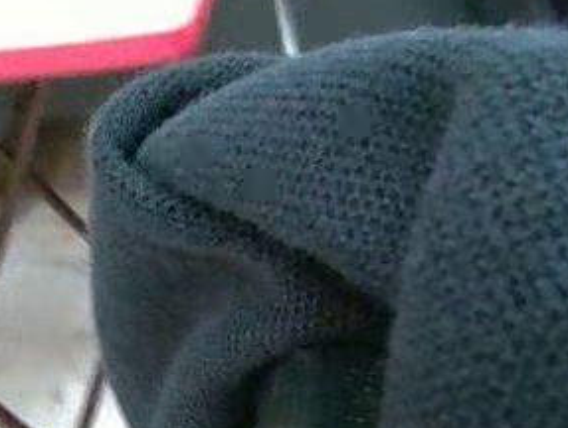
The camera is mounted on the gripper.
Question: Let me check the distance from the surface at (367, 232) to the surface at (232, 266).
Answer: My estimate is 2.0cm.

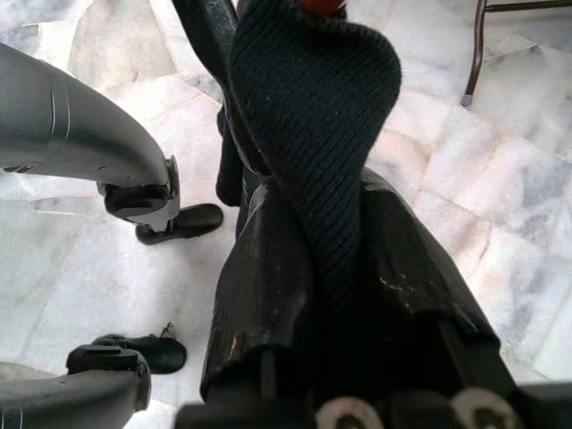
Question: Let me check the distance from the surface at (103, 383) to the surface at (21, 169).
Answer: My estimate is 23.1cm.

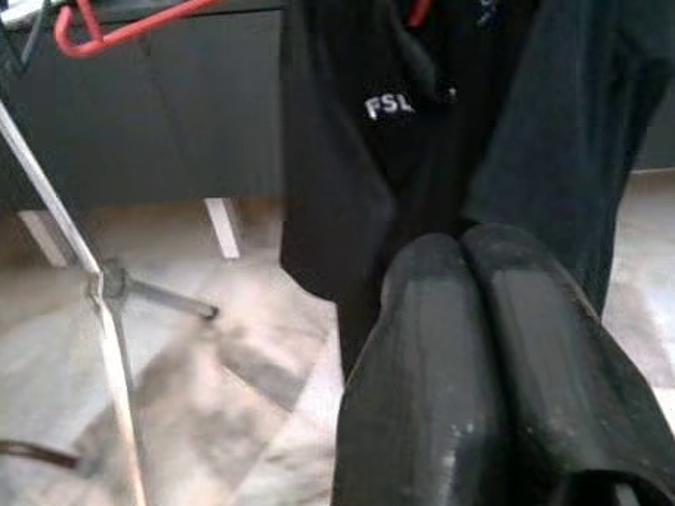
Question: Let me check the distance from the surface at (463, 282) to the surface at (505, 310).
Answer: My estimate is 0.7cm.

